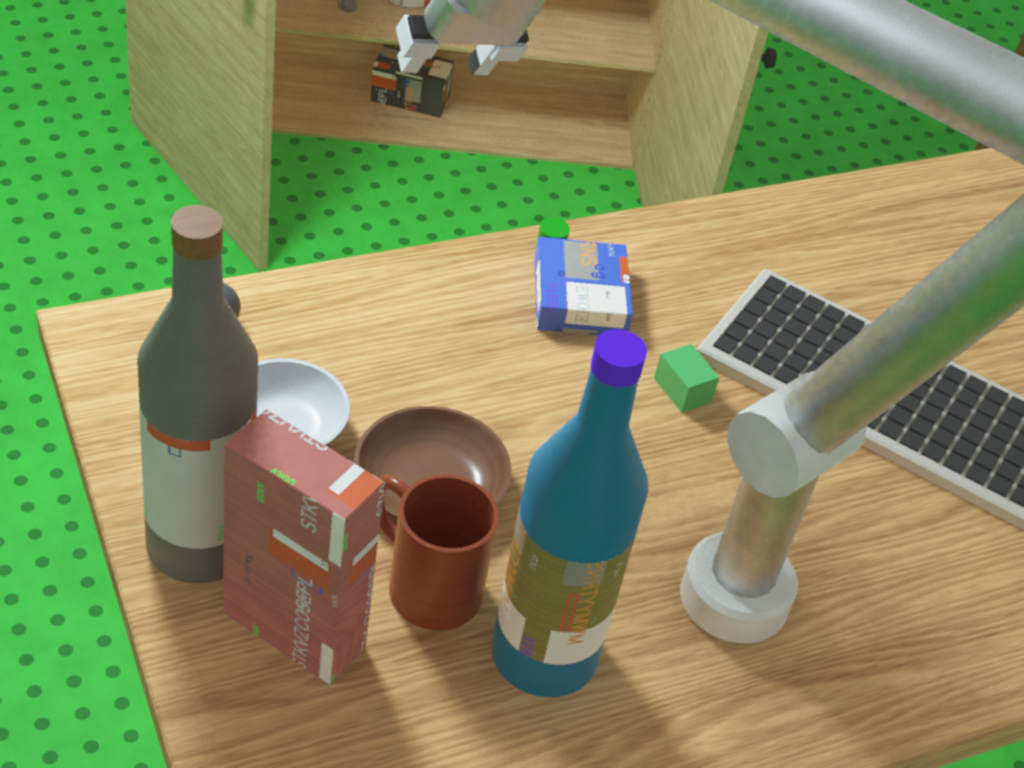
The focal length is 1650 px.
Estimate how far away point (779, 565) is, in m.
1.146
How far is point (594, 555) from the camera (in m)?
1.015
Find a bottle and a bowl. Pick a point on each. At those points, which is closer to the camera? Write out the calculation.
Bottle: at (574, 532), depth ≈ 99.9 cm
Bowl: at (433, 450), depth ≈ 126.3 cm
Depths: 99.9 < 126.3
Closer to the camera: bottle
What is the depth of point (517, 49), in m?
1.192
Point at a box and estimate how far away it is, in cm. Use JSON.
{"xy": [299, 544], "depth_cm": 103.0}
